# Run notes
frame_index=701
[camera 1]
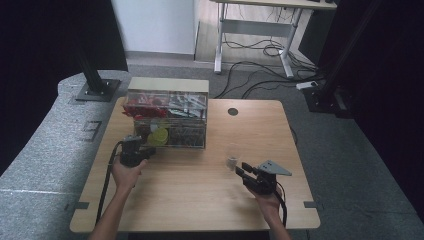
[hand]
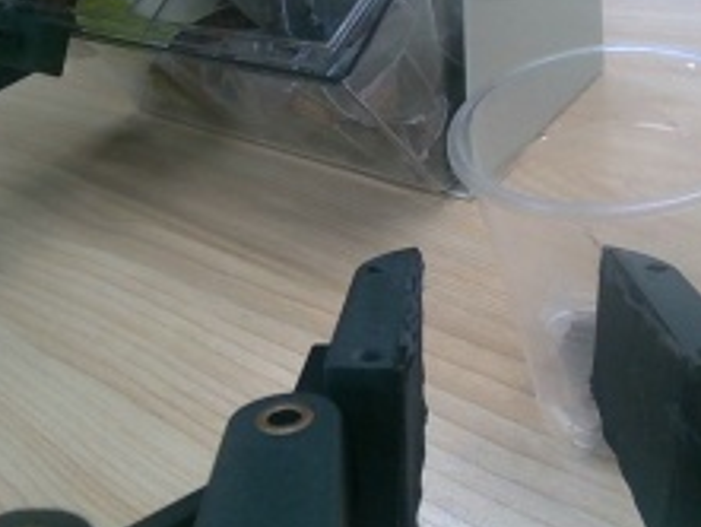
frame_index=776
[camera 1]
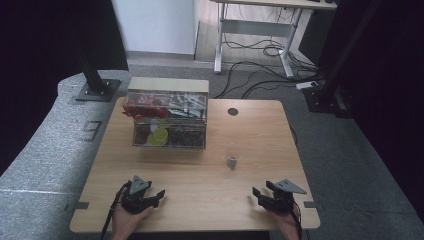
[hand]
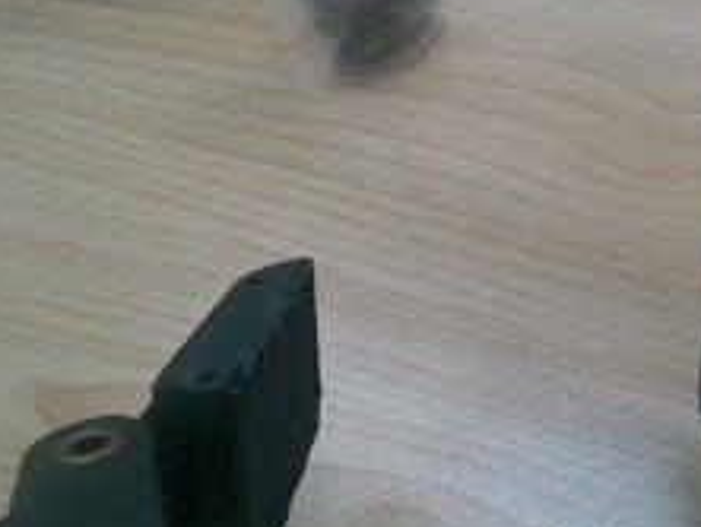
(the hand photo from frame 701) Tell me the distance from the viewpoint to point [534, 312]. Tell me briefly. The range from the camera to point [534, 312] is 158 mm.
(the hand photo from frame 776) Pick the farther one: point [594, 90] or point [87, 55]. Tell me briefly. Looking at point [594, 90] and point [87, 55], the one further back is point [87, 55].
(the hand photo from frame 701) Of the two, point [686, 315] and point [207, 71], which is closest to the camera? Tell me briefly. Measured from the camera, the closer of point [686, 315] and point [207, 71] is point [686, 315].
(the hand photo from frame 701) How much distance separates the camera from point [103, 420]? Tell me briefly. The depth of point [103, 420] is 252 mm.
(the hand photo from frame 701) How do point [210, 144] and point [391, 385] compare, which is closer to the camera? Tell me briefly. The nearer to the camera, of point [210, 144] and point [391, 385], is point [391, 385].
